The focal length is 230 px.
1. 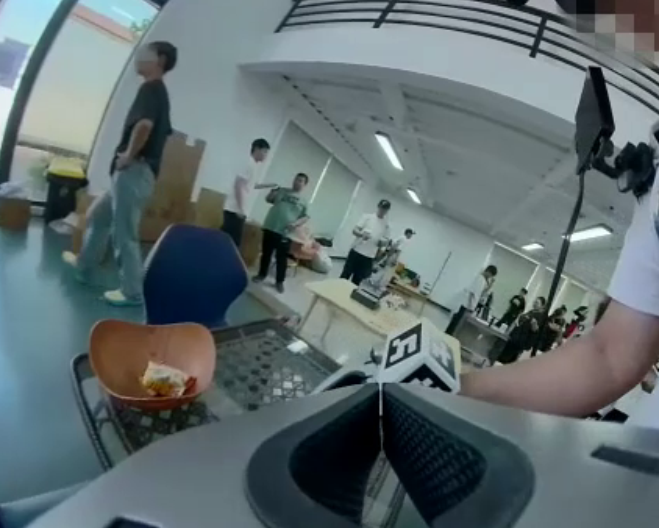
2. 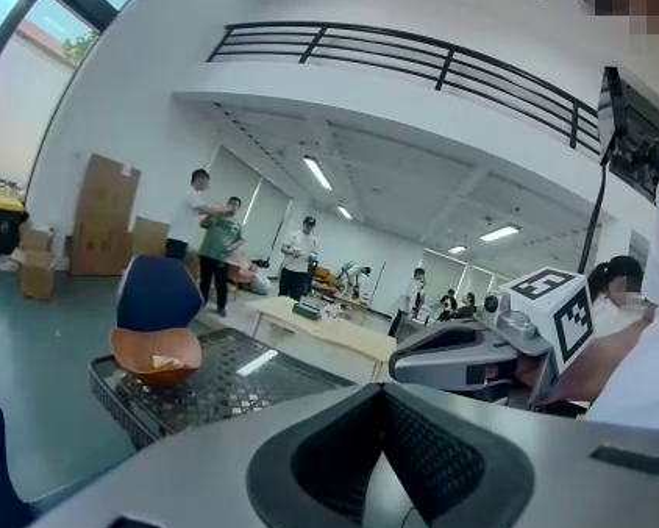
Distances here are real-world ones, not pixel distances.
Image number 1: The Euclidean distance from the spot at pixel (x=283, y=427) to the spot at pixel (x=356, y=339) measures 3.1 meters.
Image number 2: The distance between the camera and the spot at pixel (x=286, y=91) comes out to 2.1 meters.
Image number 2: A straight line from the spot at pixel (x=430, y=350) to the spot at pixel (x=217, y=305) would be 3.9 meters long.
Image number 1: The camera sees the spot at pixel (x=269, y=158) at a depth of 3.7 meters.
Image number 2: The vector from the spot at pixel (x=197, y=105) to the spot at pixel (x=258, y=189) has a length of 2.2 meters.
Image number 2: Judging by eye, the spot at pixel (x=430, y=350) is 0.2 meters from the camera.
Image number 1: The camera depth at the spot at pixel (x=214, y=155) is 3.0 meters.
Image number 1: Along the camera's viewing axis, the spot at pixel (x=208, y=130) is 2.8 meters out.
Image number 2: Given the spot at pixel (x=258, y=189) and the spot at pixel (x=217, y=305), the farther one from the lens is the spot at pixel (x=258, y=189).
